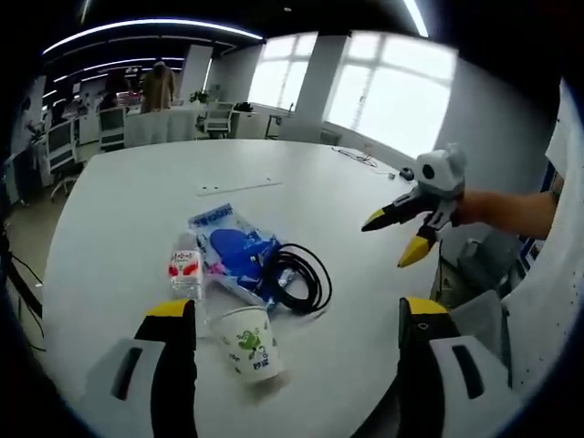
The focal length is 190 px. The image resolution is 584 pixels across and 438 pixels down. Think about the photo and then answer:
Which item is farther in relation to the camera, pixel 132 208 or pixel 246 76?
pixel 246 76

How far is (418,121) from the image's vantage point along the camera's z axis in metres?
1.864

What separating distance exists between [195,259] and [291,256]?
0.158m

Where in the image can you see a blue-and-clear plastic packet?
(230, 248)

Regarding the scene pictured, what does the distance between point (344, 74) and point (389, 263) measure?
3.062 metres

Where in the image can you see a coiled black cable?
[297,278]

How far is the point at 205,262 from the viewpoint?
11.38 inches

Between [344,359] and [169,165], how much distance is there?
74.7 cm

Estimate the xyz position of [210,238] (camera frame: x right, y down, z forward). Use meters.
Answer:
(-0.163, 0.040, 0.334)

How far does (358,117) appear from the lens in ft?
7.993

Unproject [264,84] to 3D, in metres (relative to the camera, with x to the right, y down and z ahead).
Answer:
(-0.753, -3.018, 3.570)

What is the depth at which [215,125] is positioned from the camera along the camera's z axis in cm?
281.3

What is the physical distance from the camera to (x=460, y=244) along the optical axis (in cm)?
168.7

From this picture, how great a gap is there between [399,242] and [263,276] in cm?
44.8

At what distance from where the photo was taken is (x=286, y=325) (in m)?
0.246

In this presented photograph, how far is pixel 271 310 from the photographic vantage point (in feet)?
0.852

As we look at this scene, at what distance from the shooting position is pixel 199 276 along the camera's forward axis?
21.8 centimetres

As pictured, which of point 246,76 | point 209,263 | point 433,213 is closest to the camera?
point 433,213

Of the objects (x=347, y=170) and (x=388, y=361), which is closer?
(x=388, y=361)
